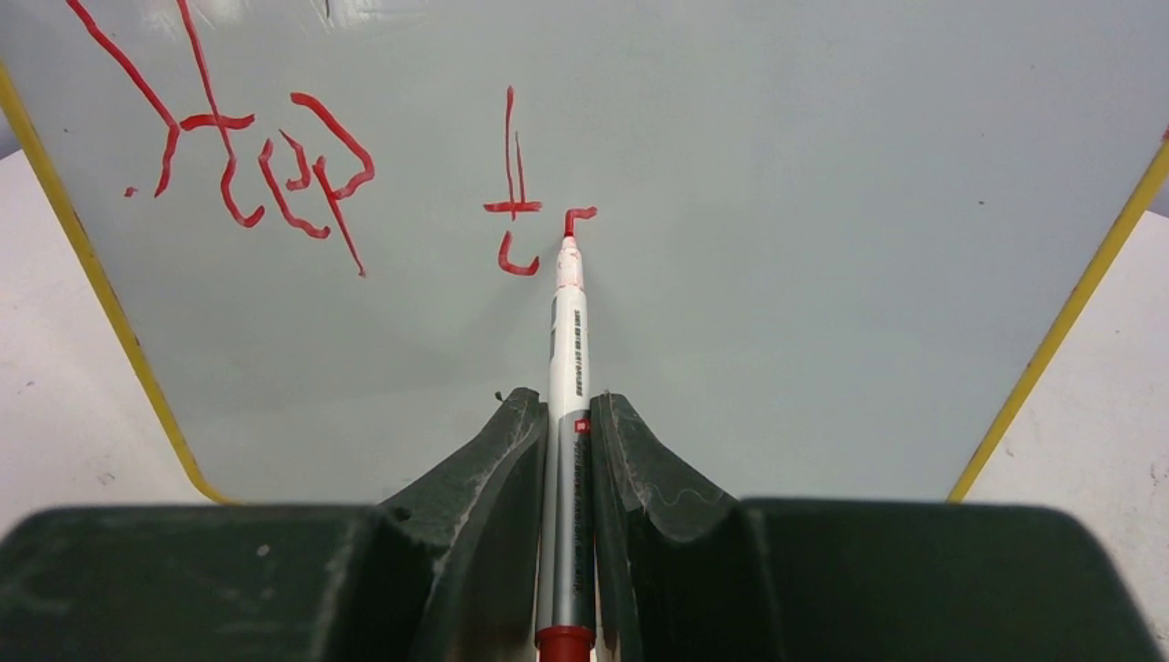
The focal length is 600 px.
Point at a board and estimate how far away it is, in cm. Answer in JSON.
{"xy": [858, 166], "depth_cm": 18.2}
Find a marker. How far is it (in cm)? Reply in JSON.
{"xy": [565, 607], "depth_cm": 9.8}
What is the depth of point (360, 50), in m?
0.166
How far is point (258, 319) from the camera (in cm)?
21.9
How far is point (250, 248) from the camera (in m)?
0.203
